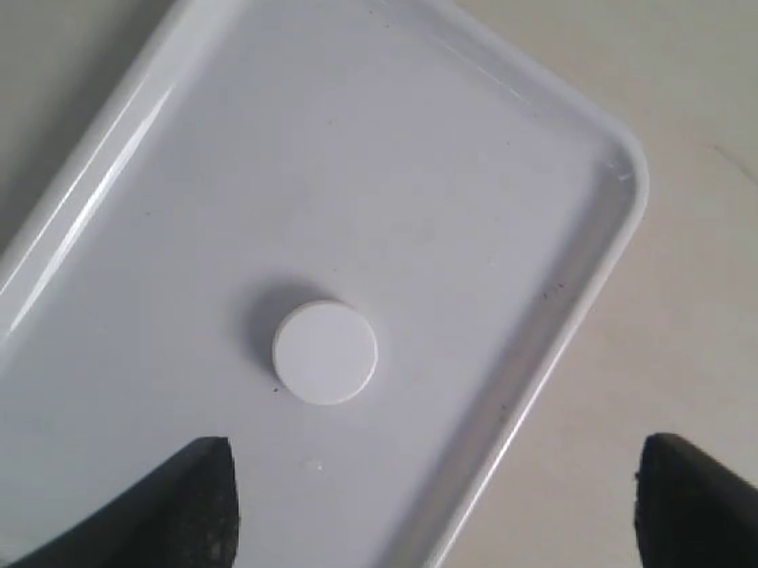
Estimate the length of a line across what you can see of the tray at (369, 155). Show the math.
Real size ≈ 19.8 cm
Opposite edges: (54, 181), (507, 443)
Apparent size = √((507 − 54)² + (443 − 181)²) = 523 px
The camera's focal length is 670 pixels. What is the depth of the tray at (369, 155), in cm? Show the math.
Distance = focal length × real size ÷ apparent size = 670 × 19.8 ÷ 523 = 25.4 cm
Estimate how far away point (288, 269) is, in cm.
26.4
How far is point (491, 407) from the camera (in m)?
0.274
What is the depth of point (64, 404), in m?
0.250
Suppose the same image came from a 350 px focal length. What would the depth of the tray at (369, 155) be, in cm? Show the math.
Distance = focal length × real size ÷ apparent size = 350 × 19.8 ÷ 523 = 13.3 cm
